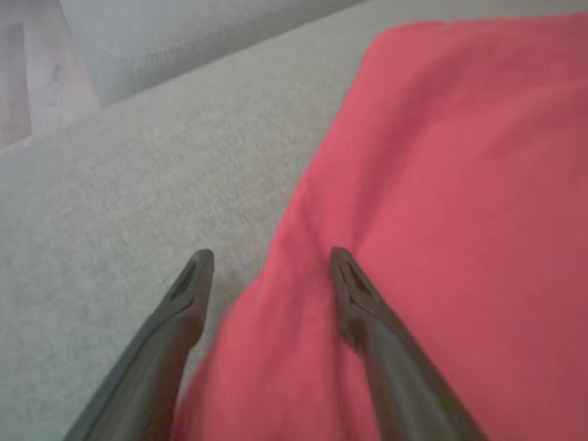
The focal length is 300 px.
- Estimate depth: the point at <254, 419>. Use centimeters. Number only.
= 7.2
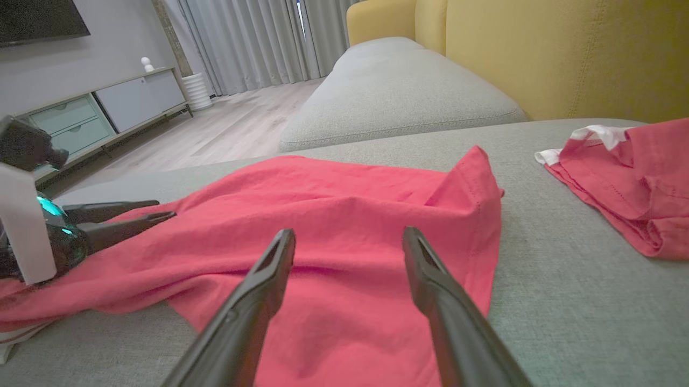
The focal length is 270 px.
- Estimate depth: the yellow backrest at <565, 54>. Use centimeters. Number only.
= 43.4
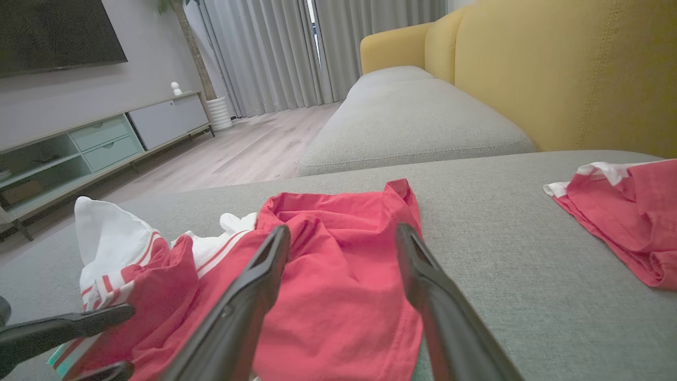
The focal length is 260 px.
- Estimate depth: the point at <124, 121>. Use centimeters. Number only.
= 191.4
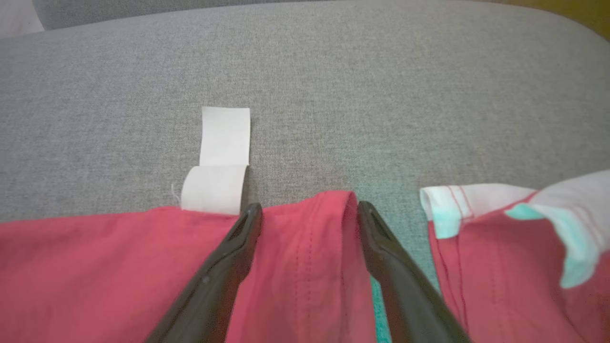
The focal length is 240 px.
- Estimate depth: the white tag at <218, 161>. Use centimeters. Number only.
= 12.2
